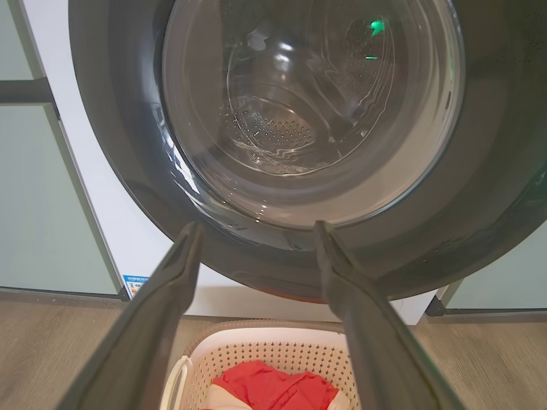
How far into the scene is the surface at x=172, y=83, counting from the camera? Round it.
34 centimeters
How far into the scene is the surface at x=107, y=95, counting from the camera? Round it.
31 centimeters
How far into the scene is the surface at x=534, y=367, counting from the camera? Round it.
57 centimeters
How far into the scene is the surface at x=236, y=292, counting from the camera? Round it.
55 centimeters
How far into the scene is the surface at x=348, y=124, counting from the camera? Round it.
37 centimeters
How far into the scene is the surface at x=526, y=328, counting from the camera? Round it.
64 centimeters
